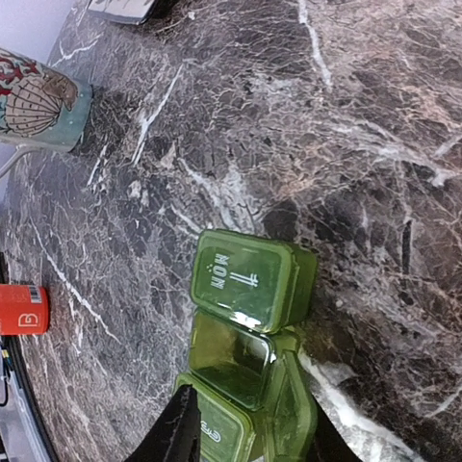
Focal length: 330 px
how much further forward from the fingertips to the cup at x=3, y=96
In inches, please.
6.6
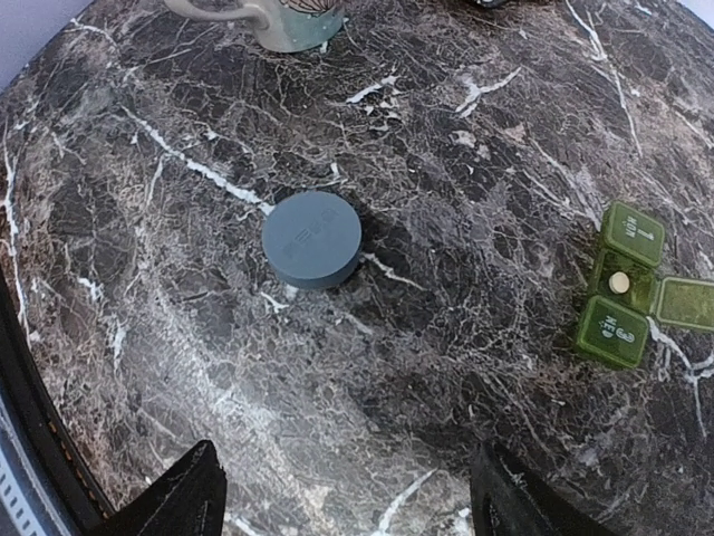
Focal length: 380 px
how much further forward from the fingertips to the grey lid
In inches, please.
4.8
